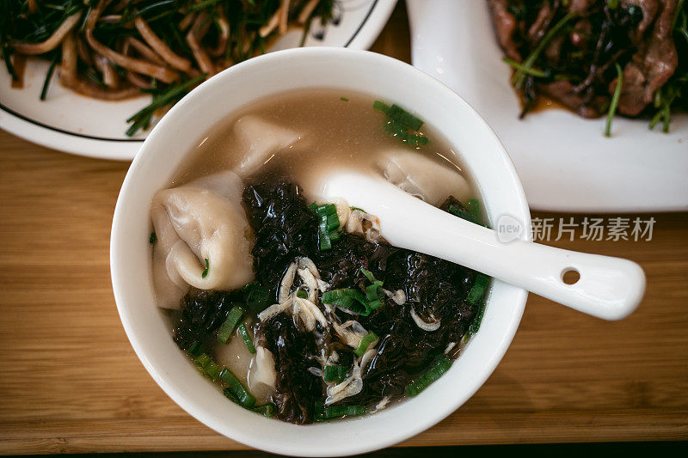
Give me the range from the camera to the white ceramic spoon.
That's 27 centimetres.
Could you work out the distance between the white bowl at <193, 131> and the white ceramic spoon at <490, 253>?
~13 centimetres
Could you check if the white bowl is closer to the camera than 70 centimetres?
yes
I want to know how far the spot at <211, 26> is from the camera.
Estimated at 37 centimetres.
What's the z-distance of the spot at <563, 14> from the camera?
Looks like 38 centimetres.
